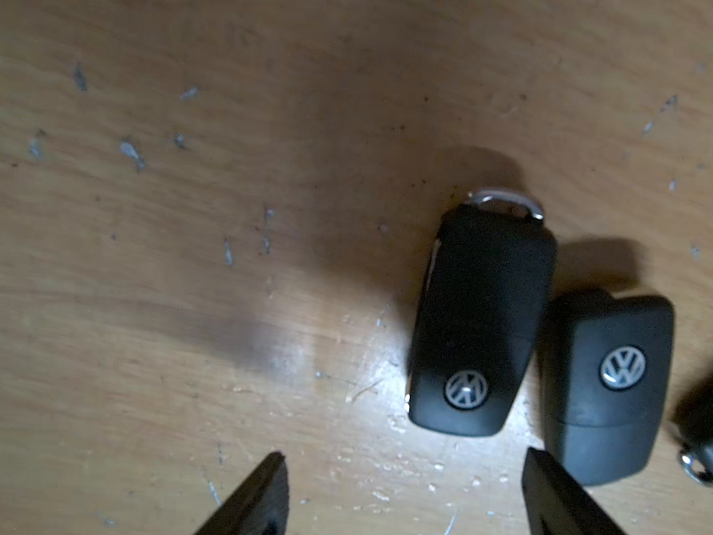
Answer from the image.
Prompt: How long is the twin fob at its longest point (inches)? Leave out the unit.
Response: 2.4

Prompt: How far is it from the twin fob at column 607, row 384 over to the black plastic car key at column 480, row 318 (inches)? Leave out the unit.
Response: 1.7

